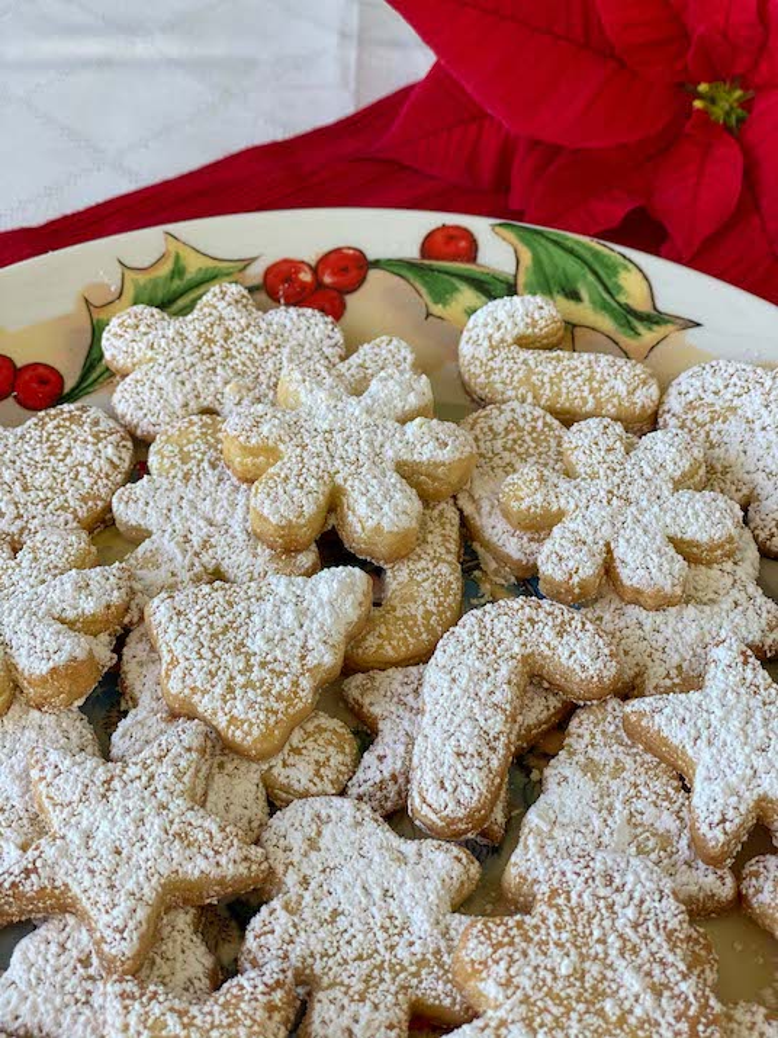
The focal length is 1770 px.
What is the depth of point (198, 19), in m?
0.695
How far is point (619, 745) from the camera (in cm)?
45.3
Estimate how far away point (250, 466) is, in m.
0.483
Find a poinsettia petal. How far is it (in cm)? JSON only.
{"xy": [697, 183], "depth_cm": 57.3}
